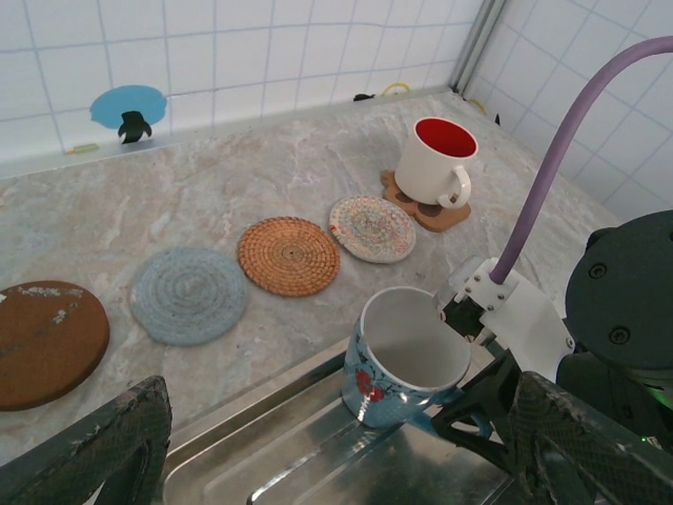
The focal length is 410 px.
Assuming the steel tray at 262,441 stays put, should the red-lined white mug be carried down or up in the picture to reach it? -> Down
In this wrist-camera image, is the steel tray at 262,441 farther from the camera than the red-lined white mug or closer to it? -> Closer
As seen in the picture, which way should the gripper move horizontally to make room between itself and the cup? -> Left
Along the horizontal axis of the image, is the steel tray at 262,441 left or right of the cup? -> Left
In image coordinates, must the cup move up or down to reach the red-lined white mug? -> Up
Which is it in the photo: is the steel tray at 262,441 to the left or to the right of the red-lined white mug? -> Left
